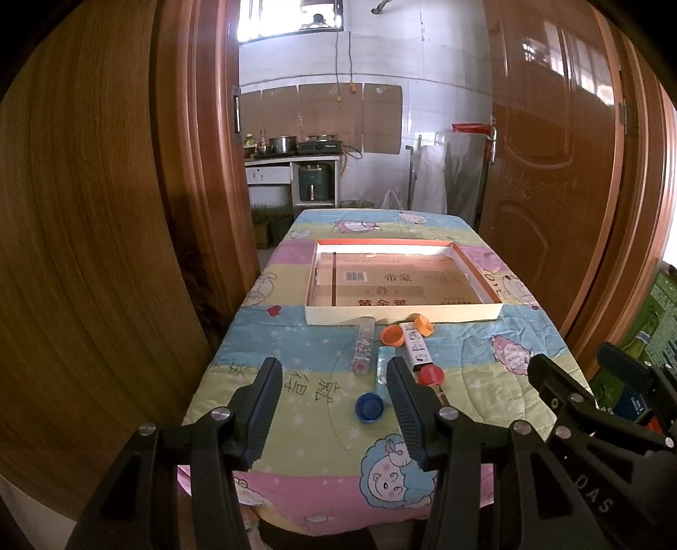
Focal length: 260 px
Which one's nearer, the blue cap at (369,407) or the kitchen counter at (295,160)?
the blue cap

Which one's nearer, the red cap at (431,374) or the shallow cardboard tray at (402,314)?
the red cap

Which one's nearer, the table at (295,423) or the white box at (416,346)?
the table

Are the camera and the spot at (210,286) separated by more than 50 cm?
No.

